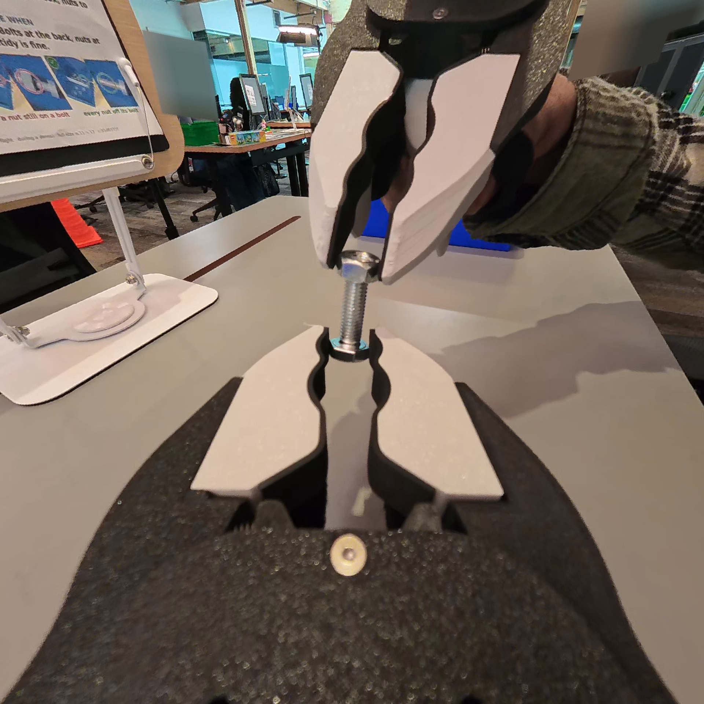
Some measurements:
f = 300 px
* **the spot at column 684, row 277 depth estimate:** 187.4 centimetres.
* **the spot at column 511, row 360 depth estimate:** 28.7 centimetres.
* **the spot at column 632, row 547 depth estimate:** 16.8 centimetres.
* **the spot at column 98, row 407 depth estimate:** 26.1 centimetres.
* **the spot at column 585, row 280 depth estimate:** 40.3 centimetres.
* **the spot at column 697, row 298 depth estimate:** 168.5 centimetres.
